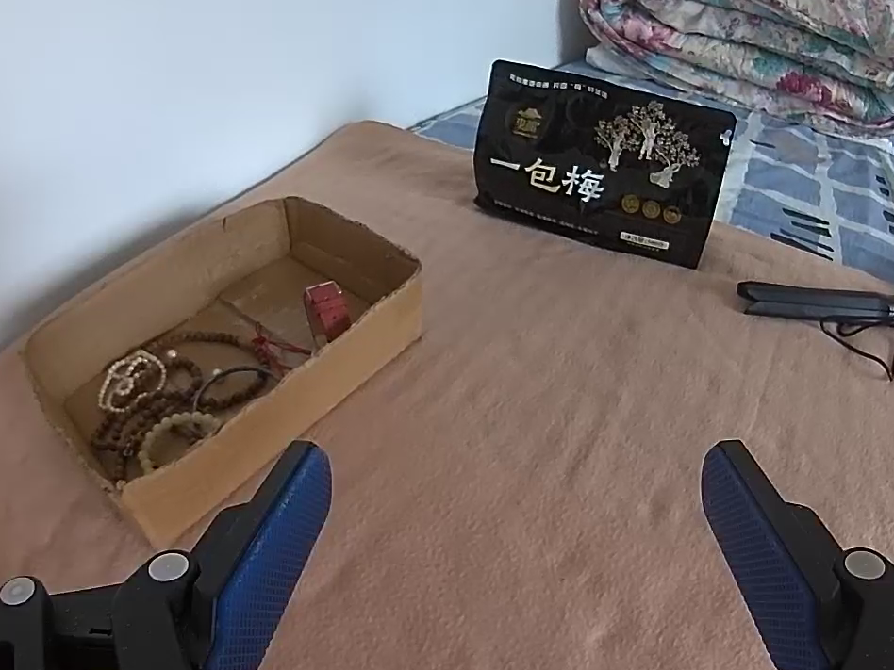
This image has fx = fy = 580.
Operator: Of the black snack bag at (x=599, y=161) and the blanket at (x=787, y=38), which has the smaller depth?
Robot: the black snack bag
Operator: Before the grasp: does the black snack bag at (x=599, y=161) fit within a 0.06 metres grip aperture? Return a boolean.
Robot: false
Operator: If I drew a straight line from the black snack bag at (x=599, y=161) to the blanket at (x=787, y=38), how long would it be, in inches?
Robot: about 28.8 inches
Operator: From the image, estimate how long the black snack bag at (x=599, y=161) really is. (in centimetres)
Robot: about 23.4 centimetres
